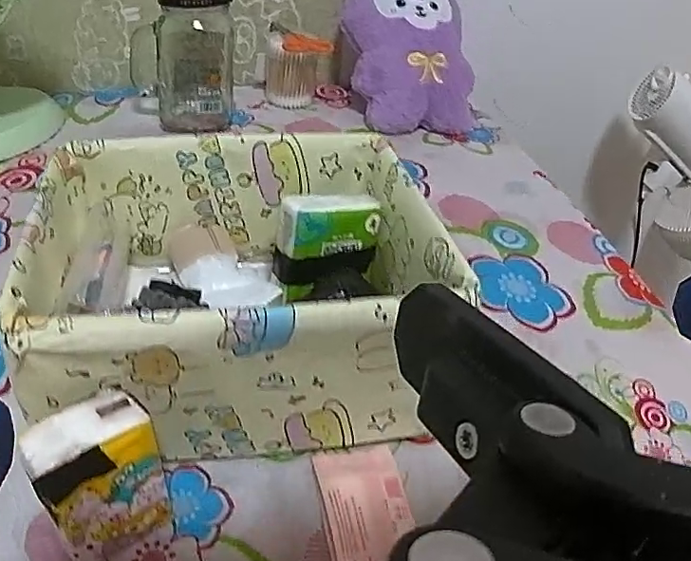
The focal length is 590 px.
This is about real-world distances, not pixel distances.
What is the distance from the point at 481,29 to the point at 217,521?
67.2 centimetres

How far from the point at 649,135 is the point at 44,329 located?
2.513ft

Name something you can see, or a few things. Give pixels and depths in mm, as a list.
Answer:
- yellow printed fabric basket (237, 358): 219 mm
- yellow tissue pack (100, 476): 193 mm
- purple plush bunny (413, 45): 564 mm
- flat pink packet (361, 519): 245 mm
- green tissue pack (327, 225): 307 mm

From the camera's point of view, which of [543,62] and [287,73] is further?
[543,62]

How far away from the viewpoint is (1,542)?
0.21 meters

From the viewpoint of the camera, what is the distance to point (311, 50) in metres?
0.55

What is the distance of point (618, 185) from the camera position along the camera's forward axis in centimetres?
93.1

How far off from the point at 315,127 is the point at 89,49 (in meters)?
0.29

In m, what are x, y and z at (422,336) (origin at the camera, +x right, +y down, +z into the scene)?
(0.014, 0.010, 0.102)

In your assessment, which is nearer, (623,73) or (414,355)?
(414,355)

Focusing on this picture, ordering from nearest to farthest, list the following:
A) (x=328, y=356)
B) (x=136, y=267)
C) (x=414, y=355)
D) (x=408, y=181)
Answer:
(x=414, y=355), (x=328, y=356), (x=408, y=181), (x=136, y=267)

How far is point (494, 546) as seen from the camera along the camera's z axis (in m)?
0.05

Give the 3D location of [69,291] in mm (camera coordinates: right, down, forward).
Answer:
(-127, 7, 250)

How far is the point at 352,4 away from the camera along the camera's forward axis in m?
0.58

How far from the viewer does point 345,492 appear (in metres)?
0.26

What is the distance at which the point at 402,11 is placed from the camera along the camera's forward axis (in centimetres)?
56.5

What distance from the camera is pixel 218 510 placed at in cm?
24.8

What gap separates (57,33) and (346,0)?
1.101ft
